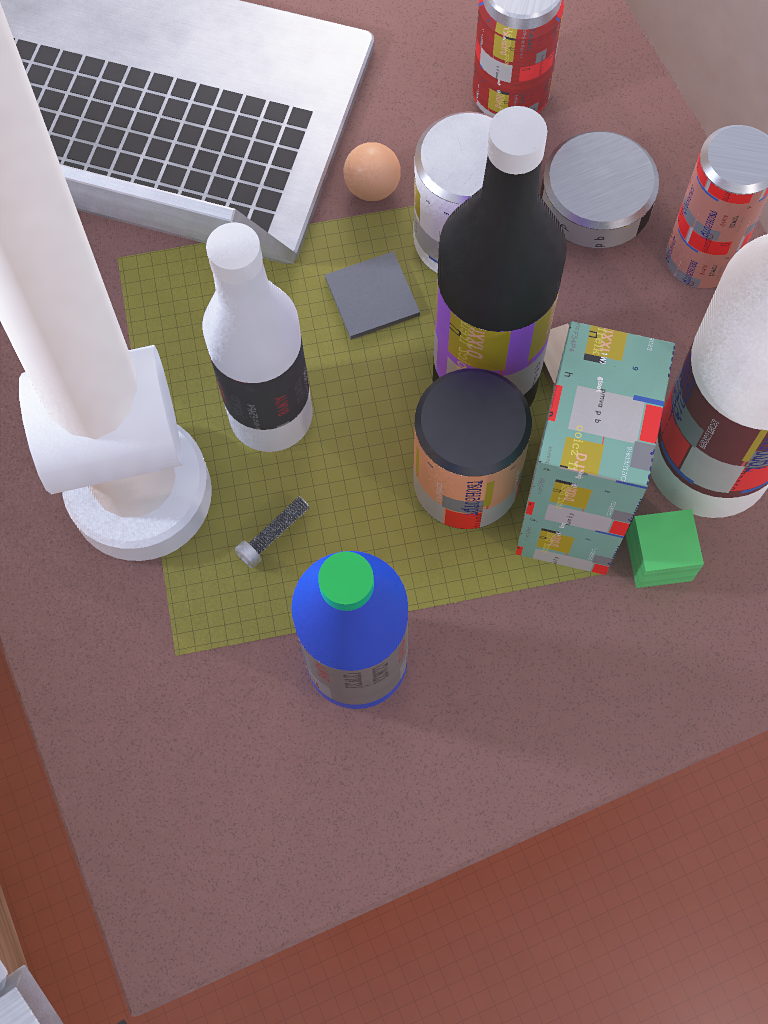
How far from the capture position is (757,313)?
72.2cm

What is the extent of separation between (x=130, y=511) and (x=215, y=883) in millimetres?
248

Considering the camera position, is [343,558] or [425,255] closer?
[343,558]

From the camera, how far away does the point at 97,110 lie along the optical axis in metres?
1.053

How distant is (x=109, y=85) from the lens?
1061mm

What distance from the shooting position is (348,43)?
1.072 metres

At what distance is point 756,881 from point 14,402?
0.958 meters

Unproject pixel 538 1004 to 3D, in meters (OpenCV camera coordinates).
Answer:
(0.163, 0.519, 1.436)

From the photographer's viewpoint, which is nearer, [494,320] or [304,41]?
[494,320]

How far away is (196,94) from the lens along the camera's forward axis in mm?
1057

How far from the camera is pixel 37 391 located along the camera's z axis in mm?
771

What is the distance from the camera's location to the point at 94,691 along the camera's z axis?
35.96 inches

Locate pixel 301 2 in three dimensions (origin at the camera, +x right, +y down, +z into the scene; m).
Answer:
(-0.067, -0.412, 1.102)

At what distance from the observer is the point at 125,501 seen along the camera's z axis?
0.888m

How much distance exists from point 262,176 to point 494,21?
8.08 inches

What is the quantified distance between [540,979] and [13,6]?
1.071 meters

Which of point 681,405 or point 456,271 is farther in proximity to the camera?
point 681,405

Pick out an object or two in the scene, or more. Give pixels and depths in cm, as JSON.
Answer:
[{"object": "bolt", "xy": [270, 533], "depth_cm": 93.4}]
